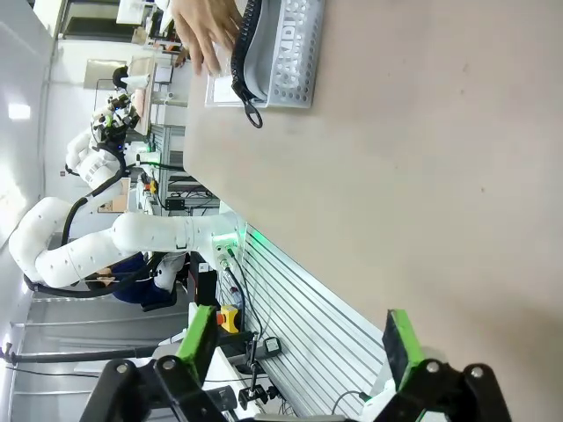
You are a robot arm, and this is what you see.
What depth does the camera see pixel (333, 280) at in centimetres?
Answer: The depth is 40.2 centimetres.
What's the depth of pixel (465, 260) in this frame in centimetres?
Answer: It's about 24.9 centimetres away.
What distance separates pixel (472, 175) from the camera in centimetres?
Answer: 23.4 centimetres.
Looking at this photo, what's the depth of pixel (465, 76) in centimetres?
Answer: About 21.9 centimetres.
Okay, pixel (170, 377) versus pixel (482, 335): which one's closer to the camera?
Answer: Should be pixel (170, 377).
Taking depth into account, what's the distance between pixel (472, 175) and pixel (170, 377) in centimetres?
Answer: It's about 26.1 centimetres.
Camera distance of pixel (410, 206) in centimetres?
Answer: Depth: 30.0 centimetres.
